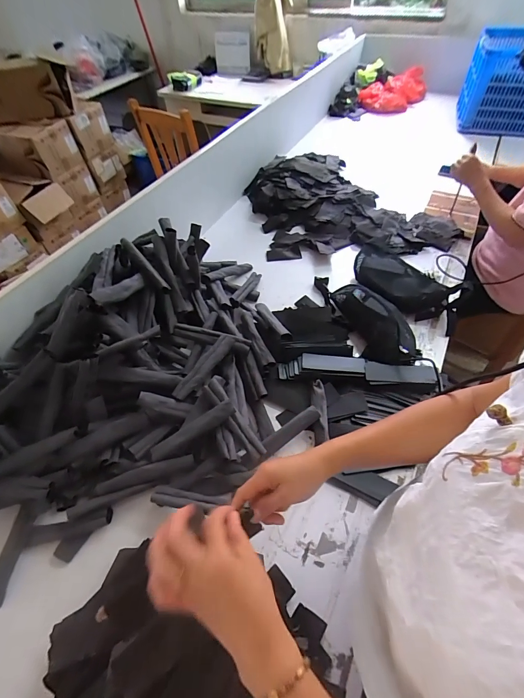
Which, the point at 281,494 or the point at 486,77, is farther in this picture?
the point at 486,77

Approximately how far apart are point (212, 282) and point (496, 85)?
155.1 cm

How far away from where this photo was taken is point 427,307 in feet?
2.976

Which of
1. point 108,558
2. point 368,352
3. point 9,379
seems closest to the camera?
point 108,558

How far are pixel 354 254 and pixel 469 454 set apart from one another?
1001 mm

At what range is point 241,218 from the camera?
1280mm

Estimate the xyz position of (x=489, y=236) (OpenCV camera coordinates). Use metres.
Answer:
(0.779, -0.385, 1.139)

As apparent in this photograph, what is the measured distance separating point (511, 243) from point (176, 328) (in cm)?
104.6

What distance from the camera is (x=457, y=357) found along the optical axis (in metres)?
1.650

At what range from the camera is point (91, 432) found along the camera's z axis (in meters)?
0.665

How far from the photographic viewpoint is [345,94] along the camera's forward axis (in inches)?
73.11

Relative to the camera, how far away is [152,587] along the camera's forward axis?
1.077ft

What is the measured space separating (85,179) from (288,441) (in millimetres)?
2505

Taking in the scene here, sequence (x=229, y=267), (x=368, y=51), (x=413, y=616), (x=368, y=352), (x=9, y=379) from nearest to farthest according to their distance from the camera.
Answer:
1. (x=413, y=616)
2. (x=9, y=379)
3. (x=368, y=352)
4. (x=229, y=267)
5. (x=368, y=51)

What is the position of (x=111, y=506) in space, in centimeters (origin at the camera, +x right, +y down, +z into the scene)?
(-28.8, 30.1, 63.4)

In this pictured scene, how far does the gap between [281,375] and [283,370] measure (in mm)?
15

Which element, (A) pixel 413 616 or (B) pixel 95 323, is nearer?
(A) pixel 413 616

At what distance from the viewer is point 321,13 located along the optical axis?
1.561m

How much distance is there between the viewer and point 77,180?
2.257 m

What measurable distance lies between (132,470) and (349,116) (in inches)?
80.91

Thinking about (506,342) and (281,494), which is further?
(506,342)

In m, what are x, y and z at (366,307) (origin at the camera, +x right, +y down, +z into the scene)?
(0.289, -0.115, 0.916)

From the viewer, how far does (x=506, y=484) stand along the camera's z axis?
0.753ft
